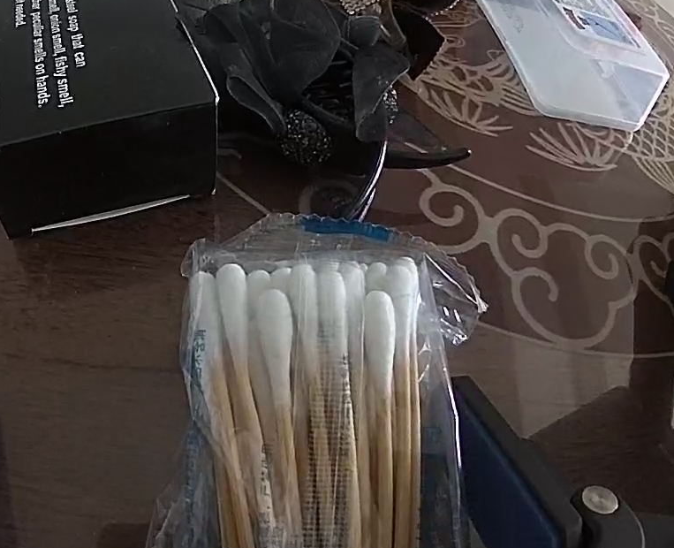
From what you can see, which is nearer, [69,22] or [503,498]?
[503,498]

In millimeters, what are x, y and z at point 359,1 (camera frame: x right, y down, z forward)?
(11, -84, 156)

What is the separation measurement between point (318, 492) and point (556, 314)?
0.313ft

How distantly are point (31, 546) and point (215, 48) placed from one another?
0.129 meters

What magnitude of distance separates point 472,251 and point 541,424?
0.169 ft

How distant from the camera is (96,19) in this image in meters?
0.124

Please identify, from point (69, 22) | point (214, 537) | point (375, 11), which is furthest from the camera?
point (375, 11)

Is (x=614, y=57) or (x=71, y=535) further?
(x=614, y=57)

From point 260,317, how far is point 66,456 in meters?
0.055

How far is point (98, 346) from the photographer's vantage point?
0.378ft

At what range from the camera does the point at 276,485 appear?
0.261 feet

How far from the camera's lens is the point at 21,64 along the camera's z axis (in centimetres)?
11.1

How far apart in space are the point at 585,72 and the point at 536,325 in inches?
3.83

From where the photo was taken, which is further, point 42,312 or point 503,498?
point 42,312

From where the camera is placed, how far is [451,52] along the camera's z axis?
0.204 m

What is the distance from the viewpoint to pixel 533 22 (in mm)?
187

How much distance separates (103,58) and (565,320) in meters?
0.142

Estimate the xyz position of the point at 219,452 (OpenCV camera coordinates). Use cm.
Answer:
(-1.7, 2.8, 8.0)

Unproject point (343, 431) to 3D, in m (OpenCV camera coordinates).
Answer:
(0.002, 0.025, 0.085)

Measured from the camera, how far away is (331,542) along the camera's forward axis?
0.078 meters

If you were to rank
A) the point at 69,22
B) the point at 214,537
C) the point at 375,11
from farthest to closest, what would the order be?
the point at 375,11 > the point at 69,22 > the point at 214,537

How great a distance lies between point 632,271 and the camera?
0.533 ft

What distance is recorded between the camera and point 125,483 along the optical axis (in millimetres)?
101
